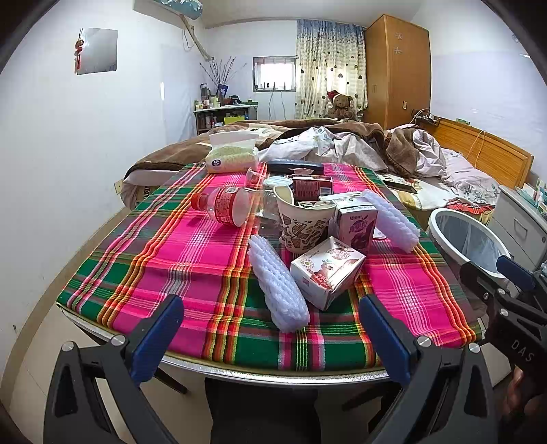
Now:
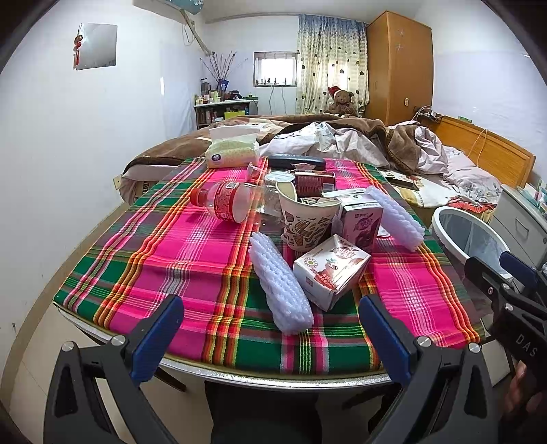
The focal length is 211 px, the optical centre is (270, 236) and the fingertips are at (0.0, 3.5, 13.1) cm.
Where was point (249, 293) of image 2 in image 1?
[248, 293]
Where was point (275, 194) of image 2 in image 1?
[273, 198]
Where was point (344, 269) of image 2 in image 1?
[339, 269]
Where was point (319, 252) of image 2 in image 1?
[315, 254]
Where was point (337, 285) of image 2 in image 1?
[333, 285]
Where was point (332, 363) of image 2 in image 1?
[328, 360]
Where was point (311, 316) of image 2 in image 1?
[307, 314]
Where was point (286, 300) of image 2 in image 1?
[283, 299]
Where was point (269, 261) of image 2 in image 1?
[267, 262]
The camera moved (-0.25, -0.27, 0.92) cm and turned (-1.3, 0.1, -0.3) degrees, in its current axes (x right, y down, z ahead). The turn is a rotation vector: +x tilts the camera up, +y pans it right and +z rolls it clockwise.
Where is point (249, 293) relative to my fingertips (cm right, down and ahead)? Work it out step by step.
In image 1: (248, 293)
Lens distortion: small
Without the rotation = (248, 293) rotated by (1.3, -0.1, 0.3) degrees = (247, 288)
Parallax in y = 288 − 293 = -5 px, too small to triangulate
Depth ≈ 21.1 cm
Right of the camera ≈ -2.2 cm
Down from the camera ≈ 5.9 cm
From the fingertips = (right, down, depth) − fingertips = (-2.2, 5.9, 21.1) − (0.0, 3.5, 13.1) = (-2.2, 2.4, 8.0) cm
Between the fingers? no
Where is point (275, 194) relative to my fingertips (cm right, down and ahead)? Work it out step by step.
In image 1: (273, 198)
Lens distortion: small
Without the rotation = (273, 198) rotated by (1.3, -0.1, 0.3) degrees = (273, 193)
Parallax in x = 273 − 275 = -2 px, too small to triangulate
Depth ≈ 29.7 cm
Right of the camera = (x − centre x) × depth / focal length = (275 − 270) × 29.7 / 211 = 0.7 cm
Down from the camera = (y − centre y) × depth / focal length = (194 − 236) × 29.7 / 211 = -5.9 cm
From the fingertips = (right, down, depth) − fingertips = (0.7, -5.9, 29.7) − (0.0, 3.5, 13.1) = (0.7, -9.4, 16.6) cm
Between the fingers? no
